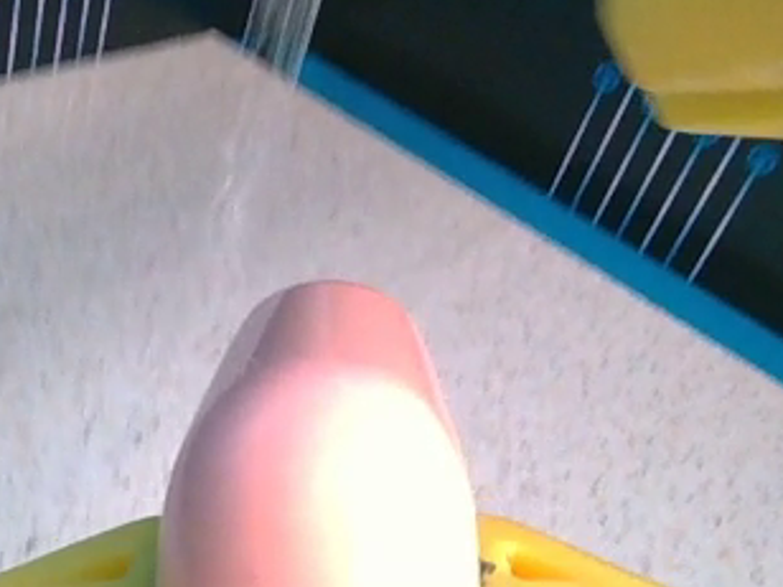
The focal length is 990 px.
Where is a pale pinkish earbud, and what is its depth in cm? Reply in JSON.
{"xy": [316, 573], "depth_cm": 5.6}
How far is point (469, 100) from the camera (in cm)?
72.4
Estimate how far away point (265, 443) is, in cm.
6.1
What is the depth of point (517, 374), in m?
0.51
